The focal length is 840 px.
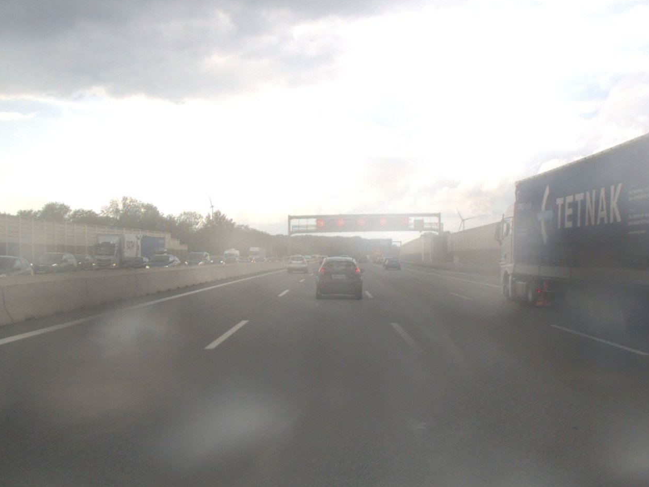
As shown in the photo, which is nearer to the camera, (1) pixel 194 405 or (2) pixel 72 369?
(1) pixel 194 405

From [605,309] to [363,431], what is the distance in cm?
1456

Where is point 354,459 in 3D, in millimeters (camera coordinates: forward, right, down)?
(6401, 230, 1569)

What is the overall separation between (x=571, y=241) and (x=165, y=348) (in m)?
13.1

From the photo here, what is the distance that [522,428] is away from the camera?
7486 mm

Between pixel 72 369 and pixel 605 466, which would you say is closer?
pixel 605 466

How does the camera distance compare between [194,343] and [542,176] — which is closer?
[194,343]

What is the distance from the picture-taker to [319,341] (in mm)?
14857

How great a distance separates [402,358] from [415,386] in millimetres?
2573

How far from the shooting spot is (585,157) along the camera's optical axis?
21763 mm

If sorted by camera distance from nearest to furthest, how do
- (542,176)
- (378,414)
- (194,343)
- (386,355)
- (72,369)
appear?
(378,414) < (72,369) < (386,355) < (194,343) < (542,176)

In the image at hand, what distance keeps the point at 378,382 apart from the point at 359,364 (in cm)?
181

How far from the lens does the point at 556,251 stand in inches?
951

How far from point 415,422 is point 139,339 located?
8487 millimetres

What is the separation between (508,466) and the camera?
6.07 m

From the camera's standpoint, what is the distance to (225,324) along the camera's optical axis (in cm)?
1839

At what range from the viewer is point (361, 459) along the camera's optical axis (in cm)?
636

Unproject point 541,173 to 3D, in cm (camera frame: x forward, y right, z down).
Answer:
(2598, 675, -208)

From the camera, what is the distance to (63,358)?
12.4 metres

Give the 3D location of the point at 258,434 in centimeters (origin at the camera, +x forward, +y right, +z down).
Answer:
(716, -57, 155)

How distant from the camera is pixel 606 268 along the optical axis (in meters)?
19.9

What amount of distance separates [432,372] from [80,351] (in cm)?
563

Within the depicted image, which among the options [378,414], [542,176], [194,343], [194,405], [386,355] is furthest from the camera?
[542,176]
